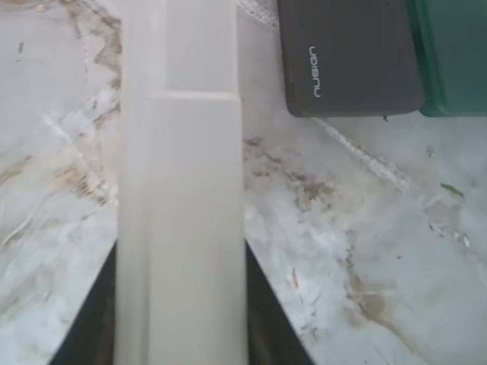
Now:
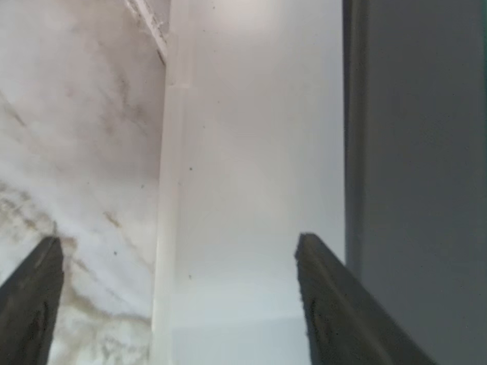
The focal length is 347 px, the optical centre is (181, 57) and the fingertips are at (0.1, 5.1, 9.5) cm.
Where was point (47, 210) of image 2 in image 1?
[104, 5]
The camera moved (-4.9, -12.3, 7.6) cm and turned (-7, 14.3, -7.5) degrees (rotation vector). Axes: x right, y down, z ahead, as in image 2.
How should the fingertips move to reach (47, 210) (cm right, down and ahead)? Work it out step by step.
Same point in image 1: (104, 5)
Lens distortion: small
Corrected for the turn = (104, 5) rotated by (7, -14.3, 7.5) degrees = (14, -64)
Parallax in y = -64 - 210 = -274 px
Pixels from centre = -64 - 57 = -121 px
Depth = (focal length * move down - pixels from centre * move ahead) / parallax = (347 * (-12.3) - (-121) * 7.6) / (-274) = (-4268.1 - (-919.6)) / (-274) = -3348.5 / (-274) = 12.2 cm
Right of the camera ~ -4.7 cm
Down from the camera ~ 5.0 cm
Offset = (right, down, depth) - fingertips = (-4.7, 5.0, 12.2) - (0.1, 5.1, 9.5) = (-4.8, -0.1, 2.7) cm
Would the fingertips close on that exact spot? no
